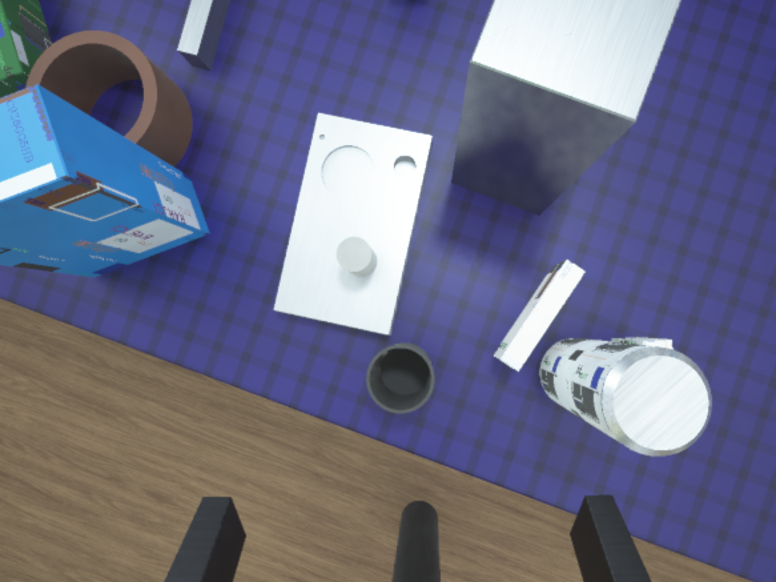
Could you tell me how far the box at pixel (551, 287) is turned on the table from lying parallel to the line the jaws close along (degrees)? 56°
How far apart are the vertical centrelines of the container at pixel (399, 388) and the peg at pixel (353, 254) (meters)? 0.088 m
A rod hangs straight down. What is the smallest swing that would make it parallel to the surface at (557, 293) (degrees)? 89°
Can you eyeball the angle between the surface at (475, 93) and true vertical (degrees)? 0°
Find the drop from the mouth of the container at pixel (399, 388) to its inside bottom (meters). 0.055 m
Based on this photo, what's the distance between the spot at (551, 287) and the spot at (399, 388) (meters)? 0.136 m
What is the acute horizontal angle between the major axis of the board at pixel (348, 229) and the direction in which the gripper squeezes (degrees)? 78°
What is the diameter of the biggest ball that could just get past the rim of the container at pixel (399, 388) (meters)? 0.040 m
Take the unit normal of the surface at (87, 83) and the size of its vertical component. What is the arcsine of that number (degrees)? 0°
